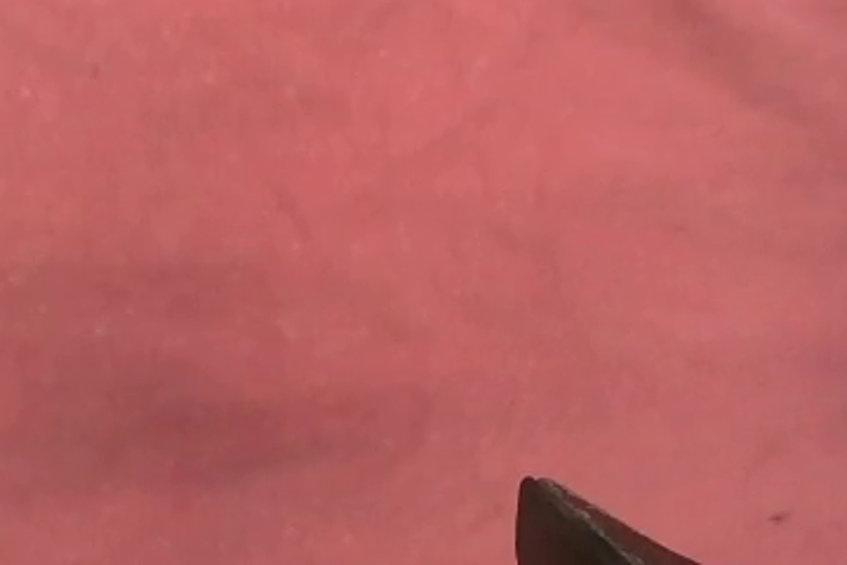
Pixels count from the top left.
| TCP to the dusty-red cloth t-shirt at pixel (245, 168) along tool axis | 0.10 meters |
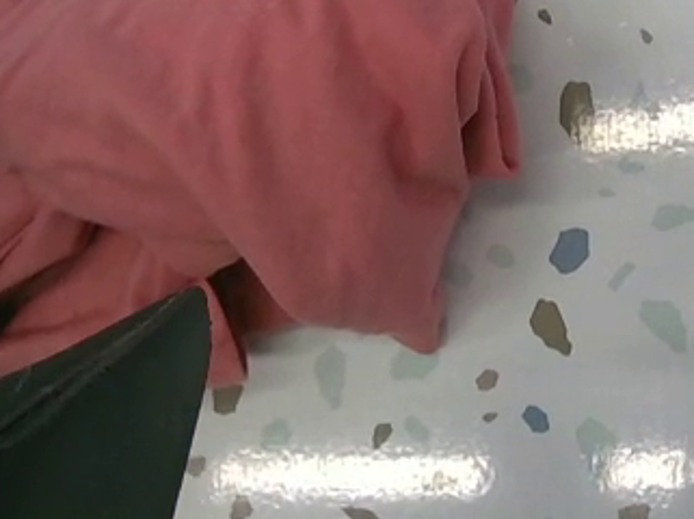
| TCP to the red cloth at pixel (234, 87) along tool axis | 0.08 meters |
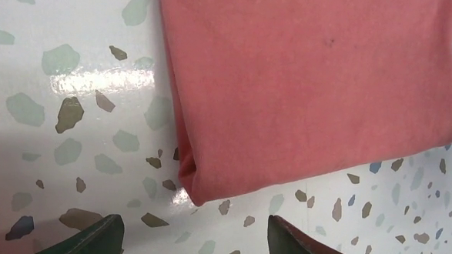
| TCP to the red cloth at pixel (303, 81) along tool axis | 0.10 meters |
